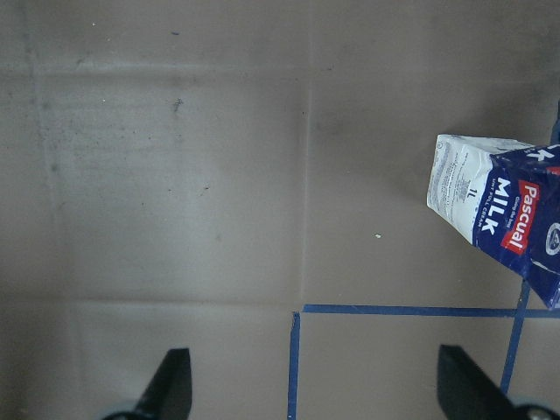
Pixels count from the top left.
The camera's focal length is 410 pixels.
Measured in 3D, the distance from the surface at column 114, row 173 to the surface at column 325, row 237 is 9 inches.
The camera's distance to the surface at column 65, row 278 comes out to 17 inches.
The distance between the lens and the surface at column 543, row 23 is 14 inches.
The Euclidean distance from the surface at column 419, row 208 to the surface at column 543, row 23 measures 8 inches.
